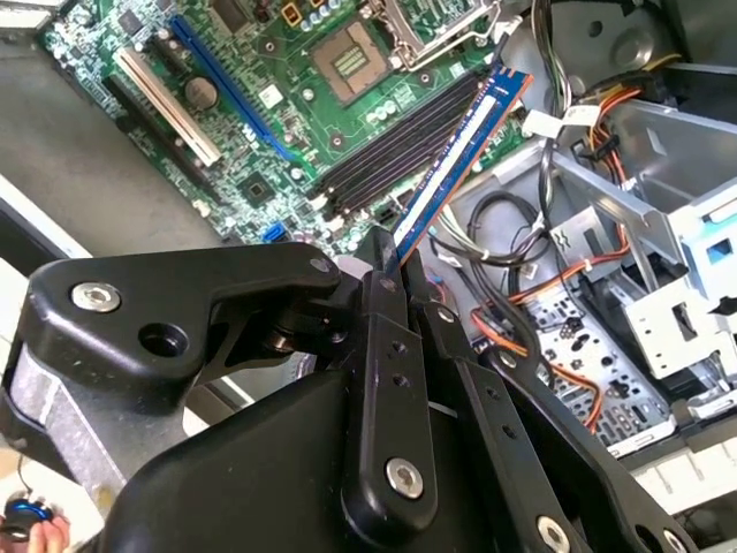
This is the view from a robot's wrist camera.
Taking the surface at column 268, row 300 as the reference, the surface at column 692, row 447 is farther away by 0.171m.
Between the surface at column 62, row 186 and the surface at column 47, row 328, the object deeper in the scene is the surface at column 62, row 186.
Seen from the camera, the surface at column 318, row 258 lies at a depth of 0.115m.
